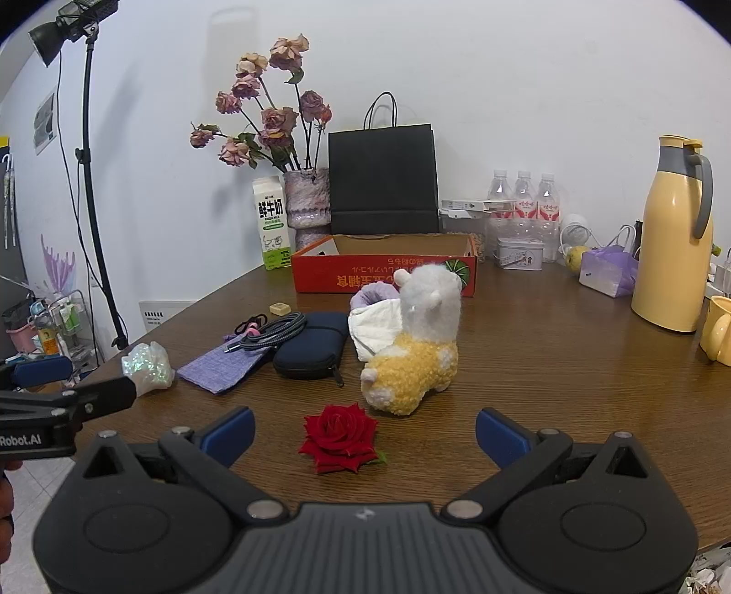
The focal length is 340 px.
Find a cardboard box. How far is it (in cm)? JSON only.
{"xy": [338, 262], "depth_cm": 57.3}
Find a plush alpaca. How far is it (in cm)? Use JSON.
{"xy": [420, 362], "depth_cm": 27.8}
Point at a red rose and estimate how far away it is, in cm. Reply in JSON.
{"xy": [338, 442], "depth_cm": 23.1}
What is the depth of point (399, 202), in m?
0.73
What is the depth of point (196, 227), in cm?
101.4
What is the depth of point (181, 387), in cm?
34.6
